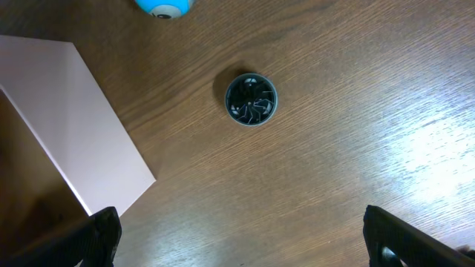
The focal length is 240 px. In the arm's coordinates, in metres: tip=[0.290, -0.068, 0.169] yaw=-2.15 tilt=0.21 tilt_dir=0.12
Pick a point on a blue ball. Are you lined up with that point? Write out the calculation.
Blue ball: pixel (167, 12)
Spot straight below the gripper: (257, 126)
Gap right in the image ≈ -0.081 m
Gap up in the image ≈ 0.105 m
Image right, in the arm's axes = (cos(yaw), sin(yaw)) = (cos(-2.15), sin(-2.15)) = (-0.547, -0.837)
Image up, in the arm's axes = (-sin(yaw), cos(yaw)) = (0.837, -0.547)
Move = gap right × image right + gap up × image up = -0.081 × (-0.547, -0.837) + 0.105 × (0.837, -0.547) = (0.132, 0.010) m
New position = tip + move = (0.290, -0.068) + (0.132, 0.010) = (0.422, -0.058) m
Distance to move = √(0.132² + 0.010²) = 0.132 m
Lined up (within 0.02 m)? 0.132 ≥ 0.02, so no
